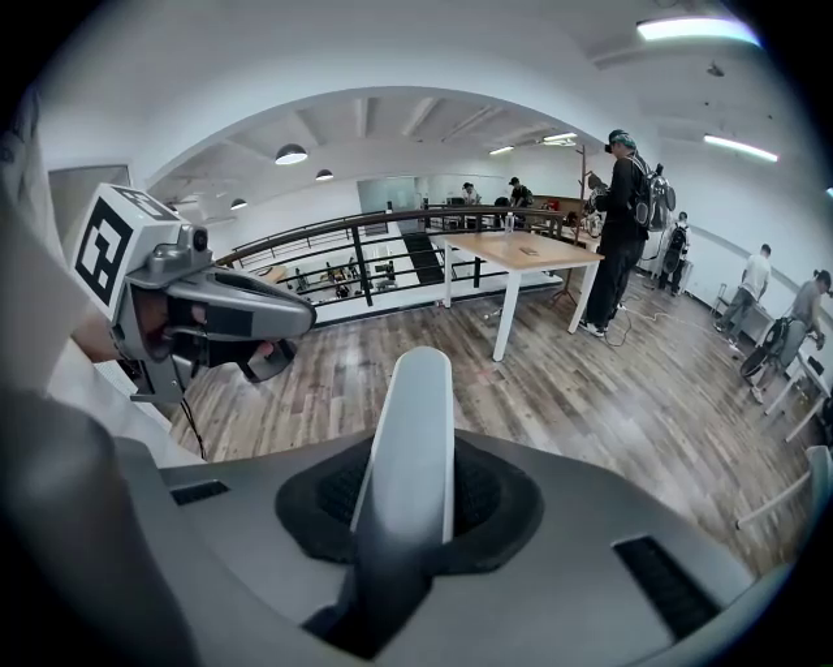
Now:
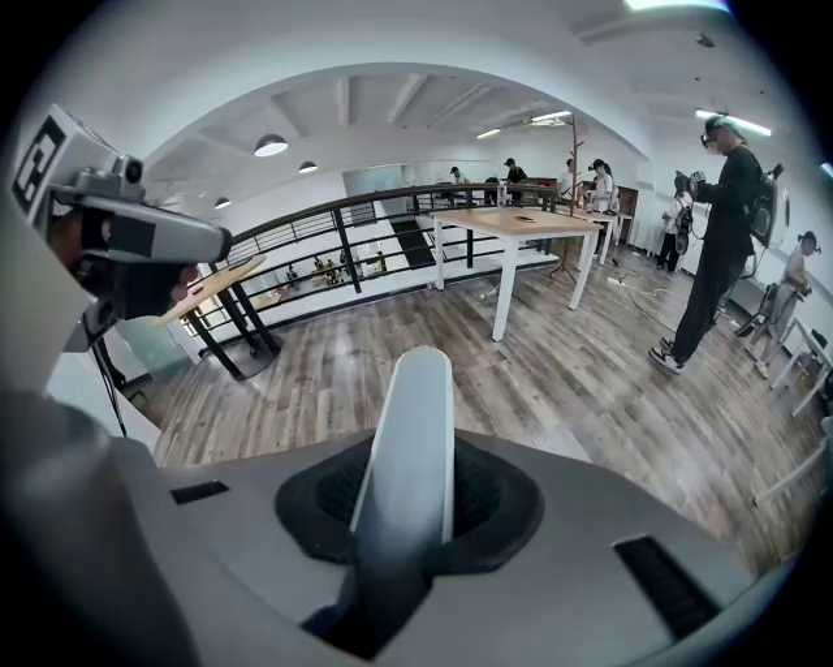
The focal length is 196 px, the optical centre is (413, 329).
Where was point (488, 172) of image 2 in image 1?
[499, 189]
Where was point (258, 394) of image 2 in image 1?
[272, 396]
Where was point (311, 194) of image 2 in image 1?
[326, 201]
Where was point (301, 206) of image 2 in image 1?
[317, 217]
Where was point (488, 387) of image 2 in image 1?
[486, 404]
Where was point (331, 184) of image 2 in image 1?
[345, 192]
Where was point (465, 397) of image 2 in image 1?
[464, 413]
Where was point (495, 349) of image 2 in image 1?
[494, 369]
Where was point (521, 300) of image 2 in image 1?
[523, 322]
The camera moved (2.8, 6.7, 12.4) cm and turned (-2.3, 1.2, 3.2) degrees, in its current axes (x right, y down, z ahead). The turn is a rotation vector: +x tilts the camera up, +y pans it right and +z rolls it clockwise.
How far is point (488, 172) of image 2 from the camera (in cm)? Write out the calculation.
Match in image 1: (499, 189)
Lens distortion: too large to triangulate
Depth by eye ≈ 604.7 cm
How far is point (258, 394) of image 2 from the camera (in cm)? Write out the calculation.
Match in image 1: (272, 396)
Lens distortion: too large to triangulate
Depth by eye ≈ 115.2 cm
